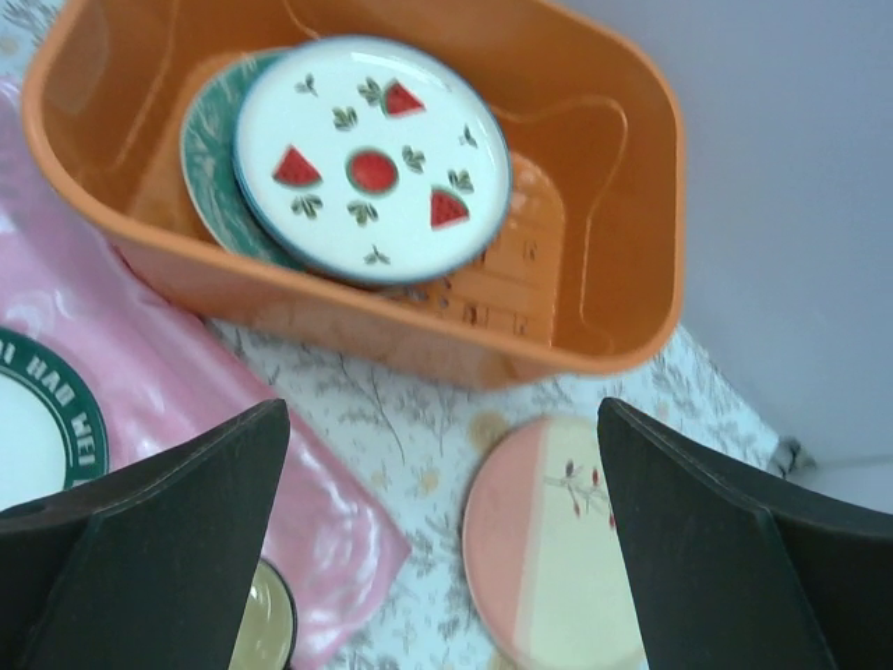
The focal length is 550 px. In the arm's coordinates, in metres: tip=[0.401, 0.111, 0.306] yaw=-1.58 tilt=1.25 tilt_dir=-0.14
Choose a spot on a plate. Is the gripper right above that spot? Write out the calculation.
Plate: at (370, 157)
Going straight down, the gripper lands at: (316, 488)
Gap right in the picture ≈ 0.014 m
Gap up in the picture ≈ 0.240 m
Picture right, in the arm's axes = (cos(yaw), sin(yaw)) = (cos(-1.58), sin(-1.58)) = (-0.009, -1.000)
Picture up, in the arm's axes = (-sin(yaw), cos(yaw)) = (1.000, -0.009)
Move = gap right * picture right + gap up * picture up = 0.014 * (-0.009, -1.000) + 0.240 * (1.000, -0.009) = (0.240, -0.016) m
Goal = tip + move = (0.401, 0.111) + (0.240, -0.016) = (0.641, 0.095) m
Length of the move = sqrt(0.240^2 + (-0.016)^2) = 0.241 m
Lined up (within 0.02 m)? 0.241 >= 0.02, so no
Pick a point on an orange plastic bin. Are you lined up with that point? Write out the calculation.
Orange plastic bin: at (575, 292)
Going straight down, the gripper lands at: (316, 488)
Gap right in the picture ≈ 0.203 m
Gap up in the picture ≈ 0.169 m
Picture right, in the arm's axes = (cos(yaw), sin(yaw)) = (cos(-1.58), sin(-1.58)) = (-0.009, -1.000)
Picture up, in the arm's axes = (-sin(yaw), cos(yaw)) = (1.000, -0.009)
Move = gap right * picture right + gap up * picture up = 0.203 * (-0.009, -1.000) + 0.169 * (1.000, -0.009) = (0.167, -0.205) m
Goal = tip + move = (0.401, 0.111) + (0.167, -0.205) = (0.568, -0.094) m
Length of the move = sqrt(0.167^2 + (-0.205)^2) = 0.264 m
Lined up (within 0.02 m)? 0.264 >= 0.02, so no
